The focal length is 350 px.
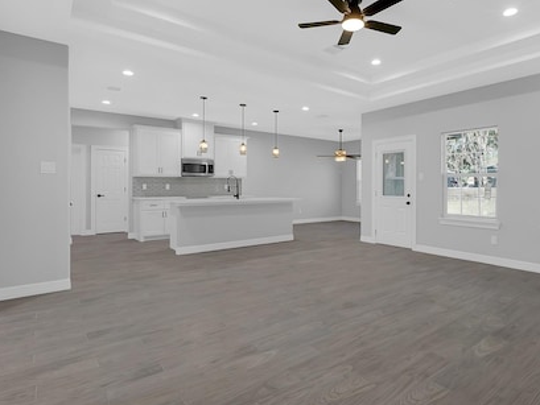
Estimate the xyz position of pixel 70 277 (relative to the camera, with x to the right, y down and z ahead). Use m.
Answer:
(-2.42, 0.91, 4.75)

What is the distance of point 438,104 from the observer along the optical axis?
5636 millimetres

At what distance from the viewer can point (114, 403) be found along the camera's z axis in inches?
81.3

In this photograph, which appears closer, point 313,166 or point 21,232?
point 21,232

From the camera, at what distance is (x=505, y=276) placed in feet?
14.1

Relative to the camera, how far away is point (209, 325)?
3100 mm

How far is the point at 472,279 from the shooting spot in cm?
422

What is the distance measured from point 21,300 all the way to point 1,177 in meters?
1.25

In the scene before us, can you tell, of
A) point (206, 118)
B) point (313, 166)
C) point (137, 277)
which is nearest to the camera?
point (137, 277)

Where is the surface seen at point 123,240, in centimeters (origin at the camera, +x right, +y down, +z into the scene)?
(-307, 79, 804)

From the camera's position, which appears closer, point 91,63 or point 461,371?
point 461,371

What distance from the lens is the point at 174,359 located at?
2.53 m

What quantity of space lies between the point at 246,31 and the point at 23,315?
3.63 meters

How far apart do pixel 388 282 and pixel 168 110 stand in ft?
19.3

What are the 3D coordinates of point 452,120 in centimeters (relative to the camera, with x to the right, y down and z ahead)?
(303, -136, 544)

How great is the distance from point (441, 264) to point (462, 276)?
68cm

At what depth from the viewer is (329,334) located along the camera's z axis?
280 cm

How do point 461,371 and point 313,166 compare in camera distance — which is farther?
point 313,166

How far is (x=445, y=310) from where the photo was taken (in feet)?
10.5

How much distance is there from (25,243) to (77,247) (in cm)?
338

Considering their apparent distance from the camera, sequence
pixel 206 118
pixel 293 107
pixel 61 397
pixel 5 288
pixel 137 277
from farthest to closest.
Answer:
pixel 206 118 → pixel 293 107 → pixel 137 277 → pixel 5 288 → pixel 61 397

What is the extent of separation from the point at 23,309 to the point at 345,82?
16.4ft

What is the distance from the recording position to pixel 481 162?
17.1 feet
